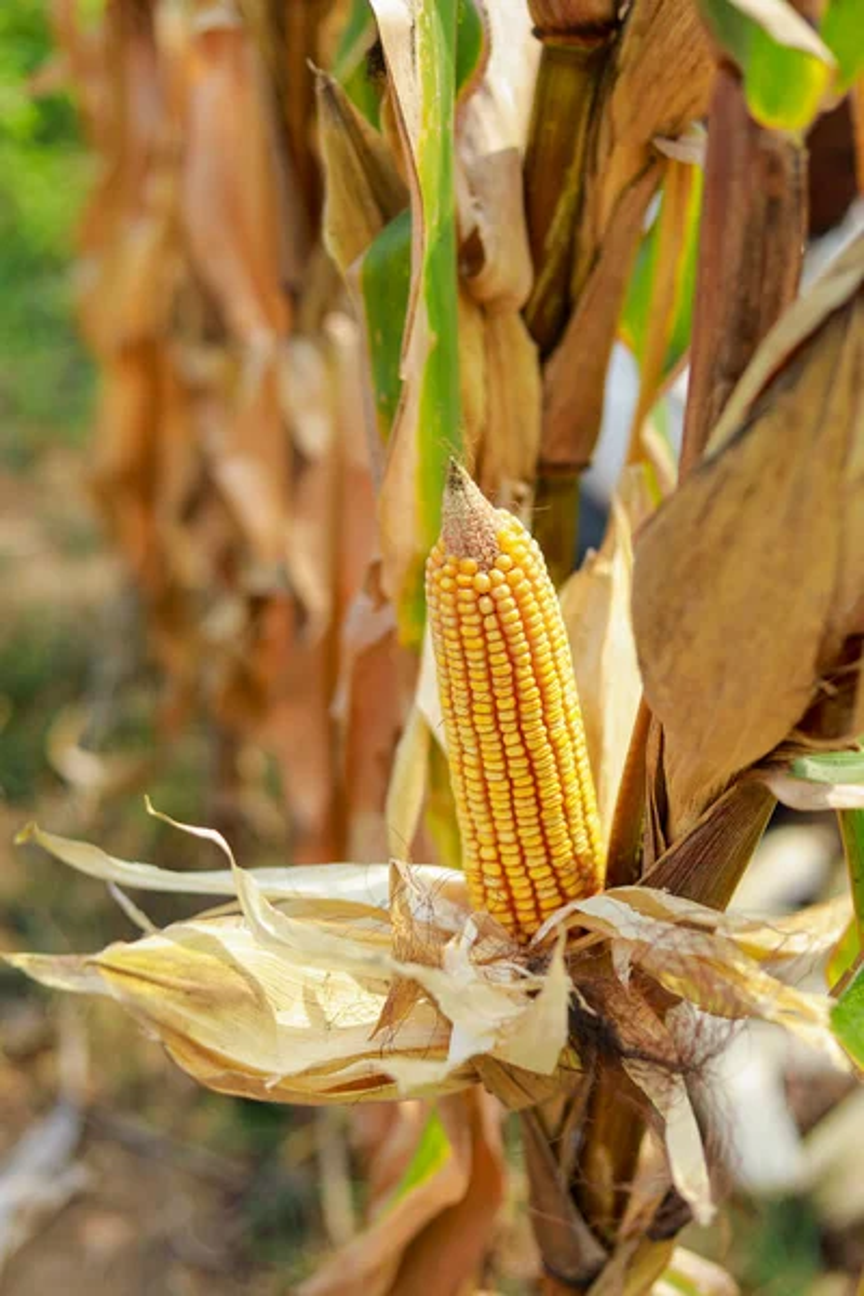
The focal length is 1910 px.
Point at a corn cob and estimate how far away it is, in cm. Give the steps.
Position in the image: (508, 716)
Endpoints: (456, 465), (534, 932)
Size in pixels = sqrt((534 - 456)^2 + (932 - 465)^2) = 473 px
True size: about 17.3 cm
Distance = focal length * true size / size in pixels = 1910 * 17.3 / 473 = 69.9 cm
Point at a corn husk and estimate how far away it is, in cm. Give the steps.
Position in the image: (437, 988)
Endpoints: (16, 955), (826, 1014)
Size in pixels = sqrt((826 - 16)^2 + (1014 - 955)^2) = 812 px
True size: about 30.9 cm
Distance = focal length * true size / size in pixels = 1910 * 30.9 / 812 = 72.7 cm
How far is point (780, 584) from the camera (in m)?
0.603
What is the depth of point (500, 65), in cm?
77.5
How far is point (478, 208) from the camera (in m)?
0.778
